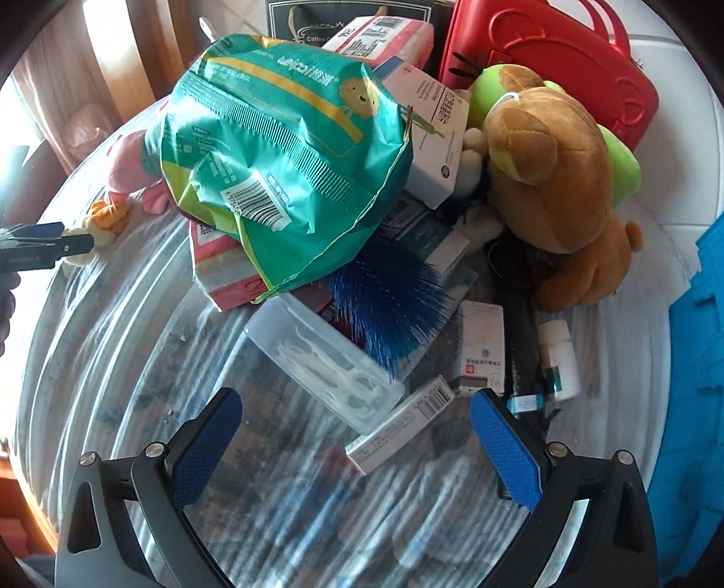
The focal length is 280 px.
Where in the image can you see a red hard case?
(566, 58)

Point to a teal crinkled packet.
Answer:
(285, 153)

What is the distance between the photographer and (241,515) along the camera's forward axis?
144 millimetres

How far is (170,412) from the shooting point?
16.2cm

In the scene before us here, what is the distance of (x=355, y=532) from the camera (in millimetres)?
147

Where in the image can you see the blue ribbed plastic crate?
(696, 361)

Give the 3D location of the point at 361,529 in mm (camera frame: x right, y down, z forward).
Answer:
(4, 165, 148)

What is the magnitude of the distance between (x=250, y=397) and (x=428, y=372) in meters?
0.121

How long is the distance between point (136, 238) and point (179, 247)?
0.214ft

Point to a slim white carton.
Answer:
[402, 424]

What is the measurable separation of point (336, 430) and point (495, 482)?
4.79 inches

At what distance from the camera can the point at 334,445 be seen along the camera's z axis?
6.52 inches

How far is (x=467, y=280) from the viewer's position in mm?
168

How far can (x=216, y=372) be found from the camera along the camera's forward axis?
177mm

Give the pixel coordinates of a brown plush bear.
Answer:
(557, 181)

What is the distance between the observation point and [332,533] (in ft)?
0.478

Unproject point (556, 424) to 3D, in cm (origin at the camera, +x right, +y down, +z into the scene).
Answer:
(14.3, 8.9, 14.5)

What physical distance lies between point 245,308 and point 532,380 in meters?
0.203

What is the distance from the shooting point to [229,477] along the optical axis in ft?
0.503
